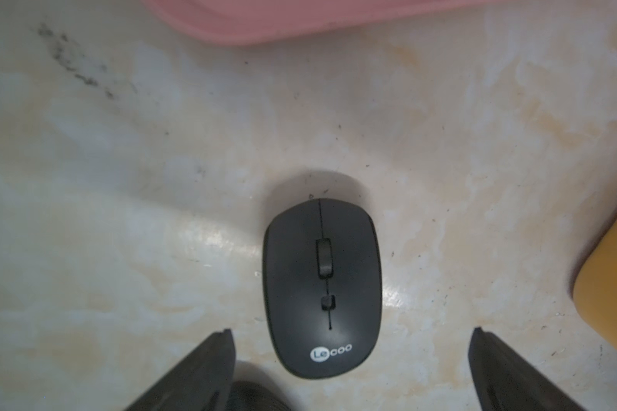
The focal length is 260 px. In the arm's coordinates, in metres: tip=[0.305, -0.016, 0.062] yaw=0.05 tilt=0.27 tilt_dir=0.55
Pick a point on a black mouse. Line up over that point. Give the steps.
Black mouse: at (321, 248)
Spot straight below the gripper: (329, 287)
Offset right in the image ≈ -0.002 m
Offset up in the image ≈ 0.017 m
Image right, in the arm's axes = (cos(yaw), sin(yaw)) = (cos(0.05), sin(0.05)) = (0.999, 0.050)
Image up, in the arm's axes = (-sin(yaw), cos(yaw)) = (-0.050, 0.999)
Move = offset right × image right + offset up × image up = -0.002 × (0.999, 0.050) + 0.017 × (-0.050, 0.999) = (-0.003, 0.017) m
Target = tip + move = (0.305, -0.016) + (-0.003, 0.017) = (0.302, 0.001) m
Distance to move = √((-0.003)² + 0.017²) = 0.017 m
Lined up already (within 0.02 m)? 0.017 < 0.02, so yes
